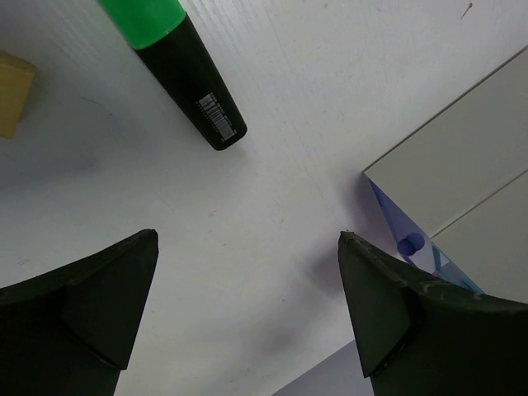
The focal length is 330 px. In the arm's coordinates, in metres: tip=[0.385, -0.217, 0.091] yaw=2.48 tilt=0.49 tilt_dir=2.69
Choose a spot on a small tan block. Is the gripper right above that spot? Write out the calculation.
Small tan block: pixel (17, 72)
Going straight down, the gripper lands at: (193, 150)
Offset right in the image: about -0.065 m
Offset up in the image: about 0.066 m
Image right, in the arm's axes = (cos(yaw), sin(yaw)) = (cos(2.48), sin(2.48)) = (-0.789, 0.614)
Image up, in the arm's axes = (-sin(yaw), cos(yaw)) = (-0.614, -0.789)
Move = offset right * image right + offset up * image up = -0.065 * (-0.789, 0.614) + 0.066 * (-0.614, -0.789) = (0.011, -0.092) m
Goal = tip + move = (0.385, -0.217) + (0.011, -0.092) = (0.396, -0.309) m
Distance to move = sqrt(0.011^2 + (-0.092)^2) = 0.093 m
Lined up (within 0.02 m)? 0.093 >= 0.02, so no
